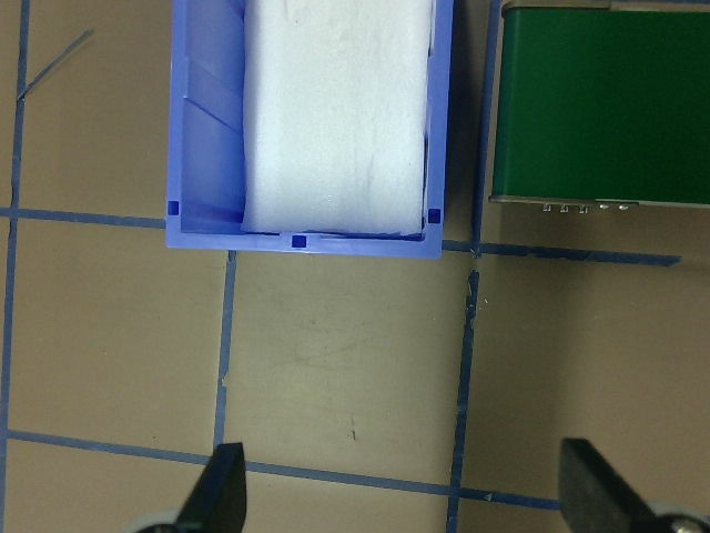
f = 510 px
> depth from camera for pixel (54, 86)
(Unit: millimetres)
530
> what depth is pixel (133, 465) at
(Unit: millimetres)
535
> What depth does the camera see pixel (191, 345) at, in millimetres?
523
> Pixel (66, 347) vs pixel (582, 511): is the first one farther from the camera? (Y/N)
Y
